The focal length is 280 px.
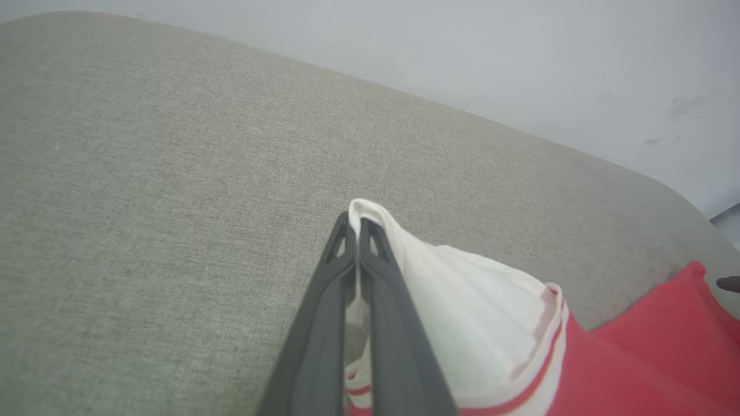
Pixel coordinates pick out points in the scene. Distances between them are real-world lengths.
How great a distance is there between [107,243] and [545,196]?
1.209 ft

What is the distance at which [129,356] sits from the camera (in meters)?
0.121

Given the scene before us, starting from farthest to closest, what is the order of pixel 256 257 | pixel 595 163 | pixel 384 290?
1. pixel 595 163
2. pixel 256 257
3. pixel 384 290

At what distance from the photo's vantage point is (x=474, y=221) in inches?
9.54

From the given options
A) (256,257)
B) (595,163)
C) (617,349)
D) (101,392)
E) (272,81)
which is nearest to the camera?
(101,392)

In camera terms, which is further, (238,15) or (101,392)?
(238,15)

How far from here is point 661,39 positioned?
0.498m

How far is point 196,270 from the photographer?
0.501 feet

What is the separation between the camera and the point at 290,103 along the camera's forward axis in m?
0.286

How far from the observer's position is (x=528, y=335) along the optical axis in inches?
6.82

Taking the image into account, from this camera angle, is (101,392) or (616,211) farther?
(616,211)

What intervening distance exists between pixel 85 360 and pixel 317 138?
203 millimetres

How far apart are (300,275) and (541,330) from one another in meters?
0.159

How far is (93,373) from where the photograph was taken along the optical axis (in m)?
0.114

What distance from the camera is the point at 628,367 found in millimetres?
189

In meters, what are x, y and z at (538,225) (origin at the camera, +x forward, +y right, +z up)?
(0.266, 0.161, -0.026)

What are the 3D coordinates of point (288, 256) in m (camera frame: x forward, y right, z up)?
(0.173, -0.049, -0.036)

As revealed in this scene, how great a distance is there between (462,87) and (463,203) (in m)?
0.407

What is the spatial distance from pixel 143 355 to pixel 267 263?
2.69 inches

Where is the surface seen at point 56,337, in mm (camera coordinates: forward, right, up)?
(117, -138, -62)

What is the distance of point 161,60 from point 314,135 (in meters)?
0.178

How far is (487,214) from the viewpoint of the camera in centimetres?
25.5

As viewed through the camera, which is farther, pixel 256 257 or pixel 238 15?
pixel 238 15
